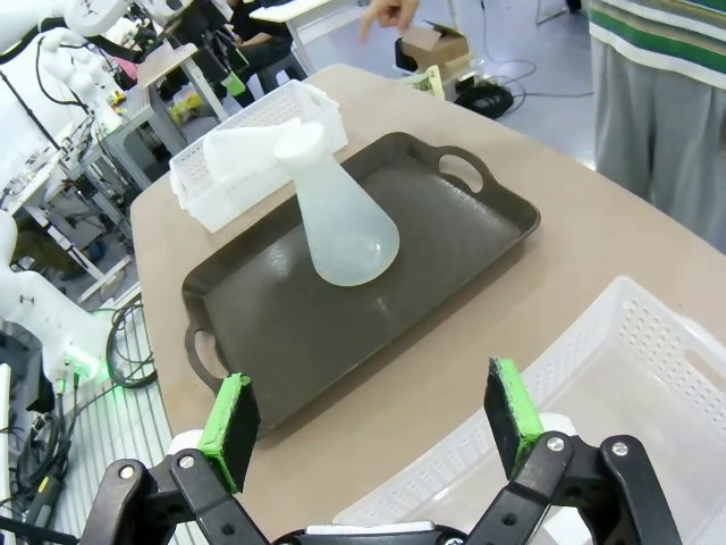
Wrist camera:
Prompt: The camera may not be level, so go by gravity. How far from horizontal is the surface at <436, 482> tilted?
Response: 81°

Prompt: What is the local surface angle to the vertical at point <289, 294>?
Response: 89°

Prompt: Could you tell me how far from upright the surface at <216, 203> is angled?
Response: 10°

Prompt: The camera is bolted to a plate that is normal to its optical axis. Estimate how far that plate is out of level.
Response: 43°

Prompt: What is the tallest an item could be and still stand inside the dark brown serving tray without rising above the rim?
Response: 2 centimetres

